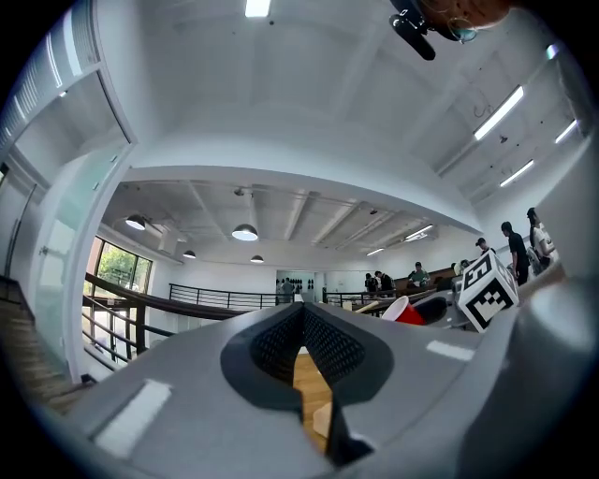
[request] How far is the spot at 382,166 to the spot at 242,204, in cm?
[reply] Straight line: 371.9 cm.
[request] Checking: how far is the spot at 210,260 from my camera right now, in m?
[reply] 5.685 m from the camera.
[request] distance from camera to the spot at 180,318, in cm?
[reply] Close to 461.1 cm.
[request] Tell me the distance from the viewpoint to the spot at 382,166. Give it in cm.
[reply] 172.9 cm from the camera.
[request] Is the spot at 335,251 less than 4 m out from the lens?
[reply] no
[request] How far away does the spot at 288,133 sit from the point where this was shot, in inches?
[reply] It's roughly 59.4 in from the lens.
